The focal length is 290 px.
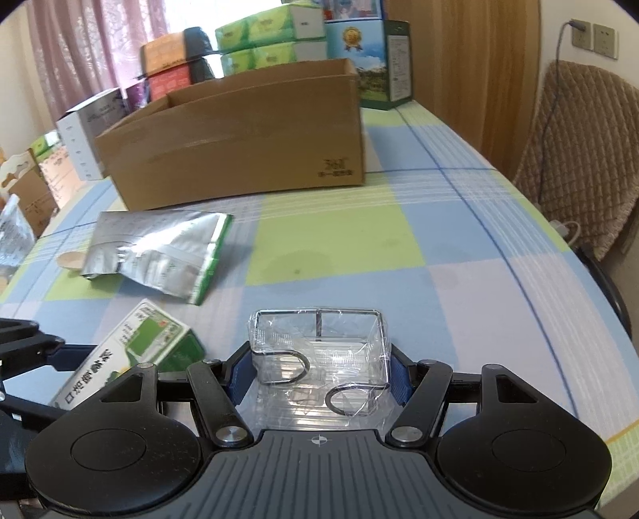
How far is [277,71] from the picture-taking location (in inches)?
15.71

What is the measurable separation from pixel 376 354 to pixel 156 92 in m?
0.70

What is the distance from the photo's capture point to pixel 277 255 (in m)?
0.26

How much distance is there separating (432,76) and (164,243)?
0.77 metres

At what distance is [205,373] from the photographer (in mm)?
86

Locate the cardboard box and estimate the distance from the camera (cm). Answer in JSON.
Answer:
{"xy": [239, 136], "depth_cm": 28.7}

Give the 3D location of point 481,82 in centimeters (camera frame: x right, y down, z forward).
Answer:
(45.9, -54.4, 62.0)

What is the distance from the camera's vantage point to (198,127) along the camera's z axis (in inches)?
10.89

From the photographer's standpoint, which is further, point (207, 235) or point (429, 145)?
point (429, 145)

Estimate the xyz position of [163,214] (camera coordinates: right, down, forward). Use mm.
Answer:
(-144, -56, 248)

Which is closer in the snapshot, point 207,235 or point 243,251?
point 207,235

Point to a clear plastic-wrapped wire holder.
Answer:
[320, 355]

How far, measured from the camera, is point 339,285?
228 mm

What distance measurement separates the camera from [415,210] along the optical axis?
0.29m

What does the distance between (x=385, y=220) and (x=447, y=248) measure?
0.07 metres

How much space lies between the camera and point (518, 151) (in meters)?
0.77

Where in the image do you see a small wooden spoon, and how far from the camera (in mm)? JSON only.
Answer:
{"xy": [70, 259], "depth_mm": 284}

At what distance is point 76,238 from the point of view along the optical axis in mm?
357

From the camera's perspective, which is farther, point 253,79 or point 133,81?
point 133,81

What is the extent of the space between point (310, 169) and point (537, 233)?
0.831 ft
